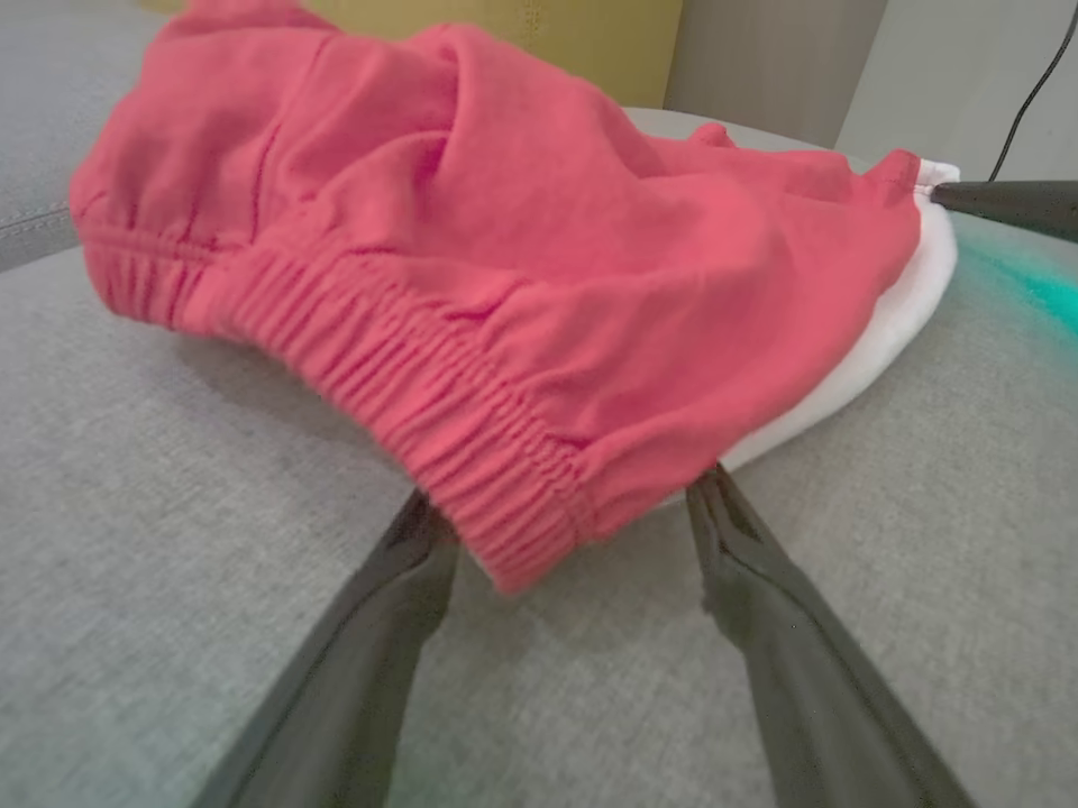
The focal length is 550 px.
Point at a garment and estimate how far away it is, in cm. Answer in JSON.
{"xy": [482, 279], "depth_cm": 9.4}
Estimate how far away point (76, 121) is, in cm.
33.9
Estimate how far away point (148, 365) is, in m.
0.14
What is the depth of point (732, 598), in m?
0.08
